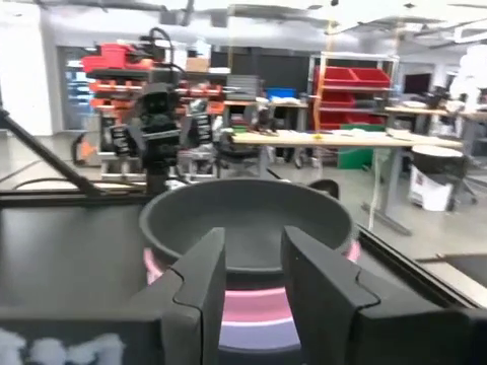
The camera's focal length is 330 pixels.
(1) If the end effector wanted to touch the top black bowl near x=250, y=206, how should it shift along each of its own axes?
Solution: 1.6 centimetres right, 6.6 centimetres down, 17.2 centimetres forward
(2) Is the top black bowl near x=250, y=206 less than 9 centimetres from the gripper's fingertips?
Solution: Nope
